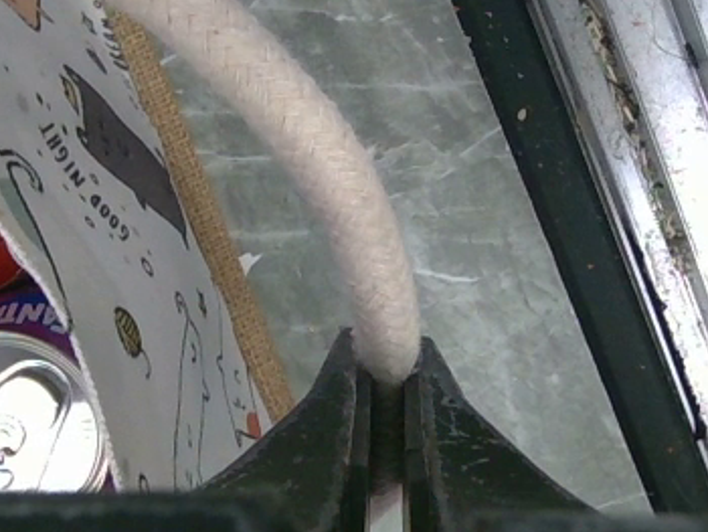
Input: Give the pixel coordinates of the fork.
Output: no fork visible
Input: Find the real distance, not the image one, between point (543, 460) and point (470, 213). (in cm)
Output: roughly 10.1 centimeters
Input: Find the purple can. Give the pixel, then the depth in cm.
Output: (3, 415), 19.5 centimeters
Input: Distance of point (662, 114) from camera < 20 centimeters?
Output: no
